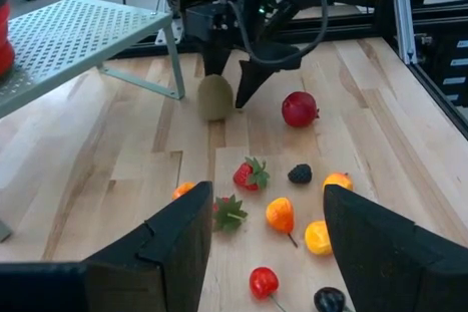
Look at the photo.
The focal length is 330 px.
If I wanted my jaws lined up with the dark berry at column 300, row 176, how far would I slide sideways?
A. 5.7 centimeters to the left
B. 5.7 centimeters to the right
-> B.
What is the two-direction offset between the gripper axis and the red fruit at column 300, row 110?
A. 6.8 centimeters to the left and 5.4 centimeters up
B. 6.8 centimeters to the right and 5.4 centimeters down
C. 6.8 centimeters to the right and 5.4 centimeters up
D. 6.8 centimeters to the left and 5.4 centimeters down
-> B.
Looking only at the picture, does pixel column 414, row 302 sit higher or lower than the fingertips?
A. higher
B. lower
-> B.
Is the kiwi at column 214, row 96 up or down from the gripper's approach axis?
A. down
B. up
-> A.
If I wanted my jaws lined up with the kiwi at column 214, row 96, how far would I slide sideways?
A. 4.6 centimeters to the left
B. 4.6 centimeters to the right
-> A.
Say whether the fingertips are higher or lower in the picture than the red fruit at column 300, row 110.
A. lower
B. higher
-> A.
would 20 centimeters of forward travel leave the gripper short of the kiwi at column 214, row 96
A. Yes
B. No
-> A.
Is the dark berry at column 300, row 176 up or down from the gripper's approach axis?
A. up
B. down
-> B.
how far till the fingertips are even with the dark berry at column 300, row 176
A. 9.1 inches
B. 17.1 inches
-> A.
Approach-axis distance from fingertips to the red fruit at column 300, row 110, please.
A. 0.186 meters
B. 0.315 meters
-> B.
